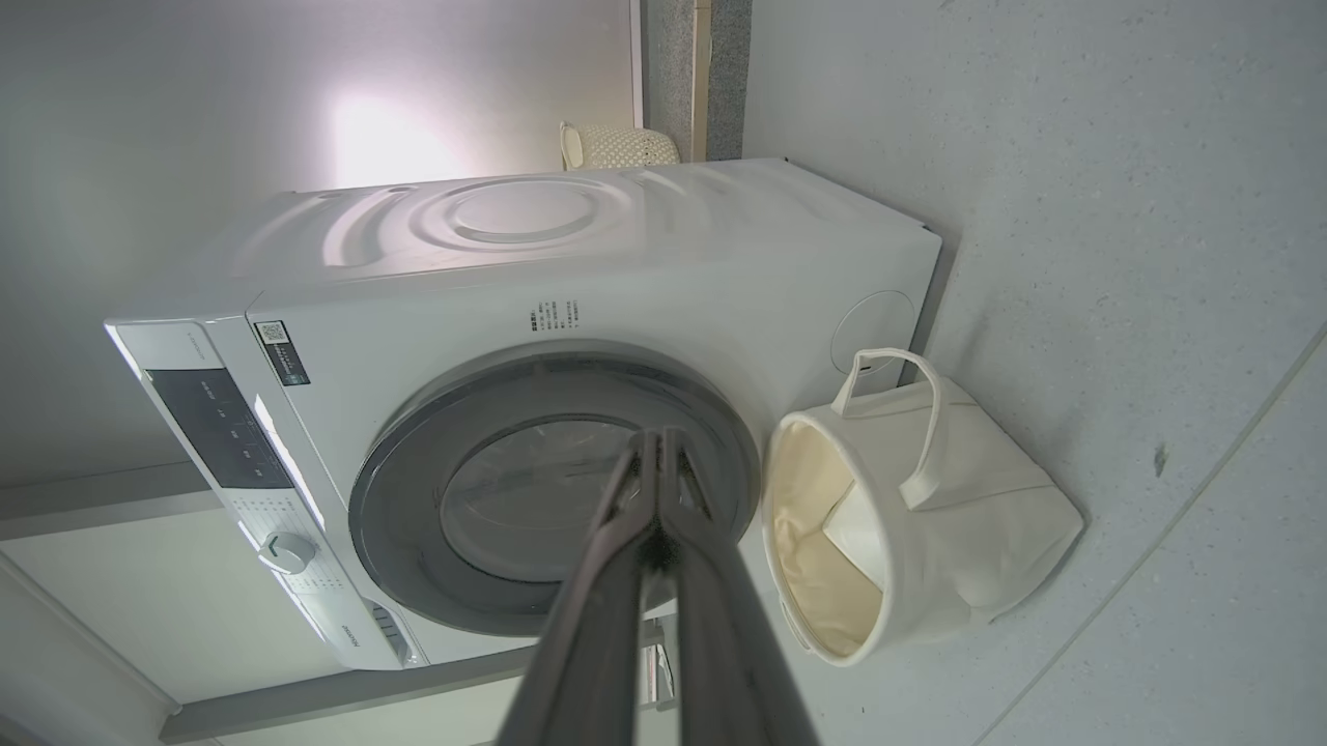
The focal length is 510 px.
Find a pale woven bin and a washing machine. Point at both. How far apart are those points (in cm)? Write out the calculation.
Pale woven bin: pixel (601, 146), depth ≈ 105.8 cm
Washing machine: pixel (407, 355), depth ≈ 48.5 cm
Difference across the image ≈ 47.1 cm
Depth difference = 105.8 - 48.5 = 57.3 cm
Total distance = sqrt(difference across the image^2 + depth difference^2) = sqrt(47.1^2 + 57.3^2) = 74.2 cm
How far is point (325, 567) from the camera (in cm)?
61.3
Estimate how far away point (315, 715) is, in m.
1.900
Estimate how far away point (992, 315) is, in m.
0.542
